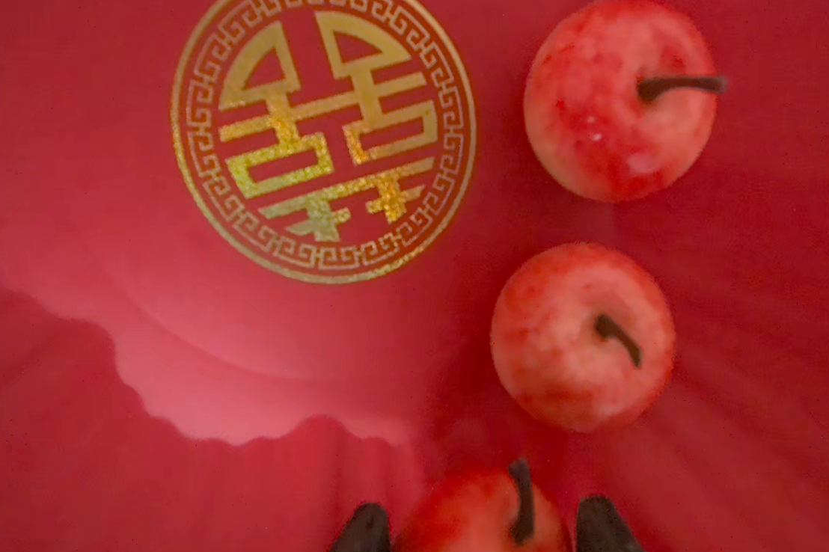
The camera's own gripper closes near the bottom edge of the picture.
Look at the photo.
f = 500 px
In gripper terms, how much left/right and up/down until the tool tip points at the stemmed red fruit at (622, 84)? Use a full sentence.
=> For the TCP to aim directly at the stemmed red fruit at (622, 84), the required in-plane correction is 0.9 in to the right and 2.8 in up.
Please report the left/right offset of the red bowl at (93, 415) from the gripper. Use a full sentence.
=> To line the gripper up with the red bowl at (93, 415), it needs to move 3.0 in to the left.
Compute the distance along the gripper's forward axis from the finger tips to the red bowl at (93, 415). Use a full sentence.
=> Ignoring sideways offset, the red bowl at (93, 415) is ahead of the fingertips along the approach axis by 0.4 in.
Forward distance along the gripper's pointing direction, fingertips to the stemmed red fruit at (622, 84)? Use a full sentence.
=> Along where the gripper points, the separation between its tips and the stemmed red fruit at (622, 84) is 1.0 in.
